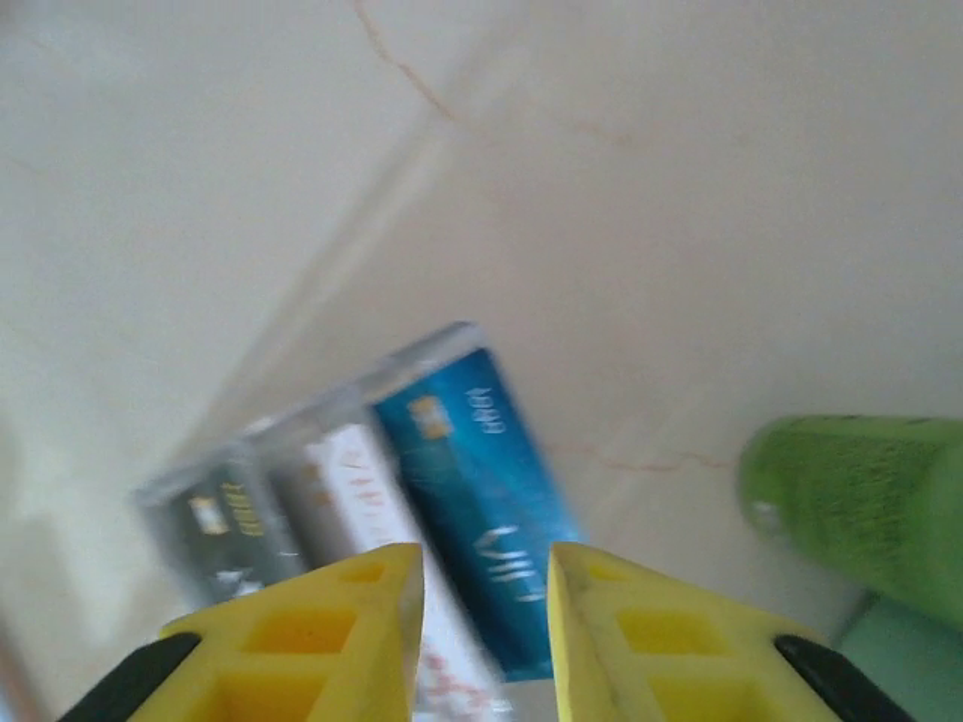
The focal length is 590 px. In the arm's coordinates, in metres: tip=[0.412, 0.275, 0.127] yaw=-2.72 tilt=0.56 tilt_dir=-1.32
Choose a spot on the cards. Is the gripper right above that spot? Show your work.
Cards: pixel (459, 465)
Where the gripper would land: (461, 510)
Error right in the image ≈ -0.001 m
Error up in the image ≈ 0.012 m
Image right, in the arm's axes = (cos(yaw), sin(yaw)) = (cos(-2.72), sin(-2.72)) = (-0.912, -0.409)
Image up, in the arm's axes = (-sin(yaw), cos(yaw)) = (0.409, -0.912)
Move = error right × image right + error up × image up = -0.001 × (-0.912, -0.409) + 0.012 × (0.409, -0.912) = (0.006, -0.011) m
New position = tip + move = (0.412, 0.275) + (0.006, -0.011) = (0.418, 0.264) m
Length of the move = √(0.006² + (-0.011)²) = 0.013 m
Lined up (within 0.02 m)? 0.013 < 0.02, so yes
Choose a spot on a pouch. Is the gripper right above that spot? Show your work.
Pouch: pixel (921, 662)
Where the gripper would land: (461, 510)
Error right in the image ≈ 0.132 m
Error up in the image ≈ -0.046 m
Image right, in the arm's axes = (cos(yaw), sin(yaw)) = (cos(-2.72), sin(-2.72)) = (-0.912, -0.409)
Image up, in the arm's axes = (-sin(yaw), cos(yaw)) = (0.409, -0.912)
Move = error right × image right + error up × image up = 0.132 × (-0.912, -0.409) + (-0.046) × (0.409, -0.912) = (-0.139, -0.012) m
New position = tip + move = (0.412, 0.275) + (-0.139, -0.012) = (0.273, 0.263) m
Length of the move = √((-0.139)² + (-0.012)²) = 0.140 m
Lined up (within 0.02 m)? 0.140 ≥ 0.02, so no
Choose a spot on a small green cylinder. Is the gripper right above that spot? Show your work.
Small green cylinder: pixel (850, 497)
Where the gripper would land: (461, 510)
Error right in the image ≈ 0.099 m
Error up in the image ≈ 0.004 m
Image right, in the arm's axes = (cos(yaw), sin(yaw)) = (cos(-2.72), sin(-2.72)) = (-0.912, -0.409)
Image up, in the arm's axes = (-sin(yaw), cos(yaw)) = (0.409, -0.912)
Move = error right × image right + error up × image up = 0.099 × (-0.912, -0.409) + 0.004 × (0.409, -0.912) = (-0.089, -0.044) m
New position = tip + move = (0.412, 0.275) + (-0.089, -0.044) = (0.323, 0.231) m
Length of the move = √((-0.089)² + (-0.044)²) = 0.099 m
Lined up (within 0.02 m)? 0.099 ≥ 0.02, so no
